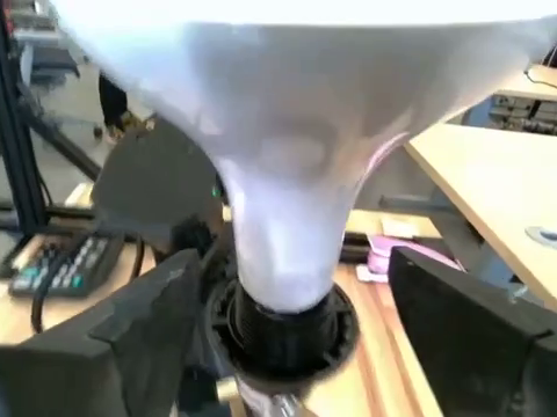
To get the black socket seen at (280, 328) straight ahead of the gripper, up or down in its camera view? -> Down
From where this photo was taken, how far away is the black socket seen at (280, 328) in cm? -> 13 centimeters
